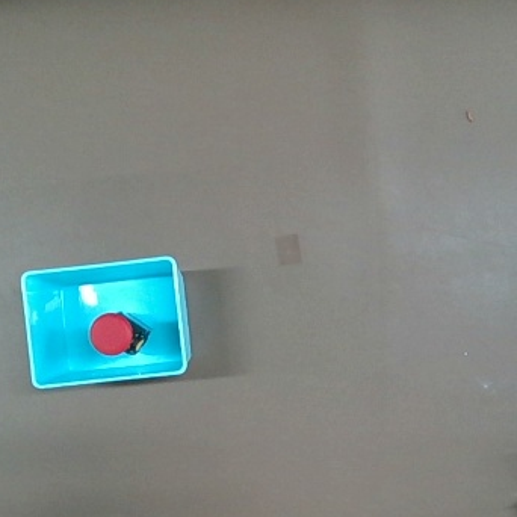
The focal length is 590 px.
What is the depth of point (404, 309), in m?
0.599
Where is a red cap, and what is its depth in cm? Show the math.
Location: (112, 331)
Edge pixels: (89, 334), (133, 334)
Size in the image = 133 - 89 = 44 px
Physical size ≈ 3.9 cm
Distance from the camera = focal length * physical size / size in the image = 590 * 3.9 / 44 = 52.3 cm
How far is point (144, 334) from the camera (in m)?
0.569
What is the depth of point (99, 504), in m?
0.605
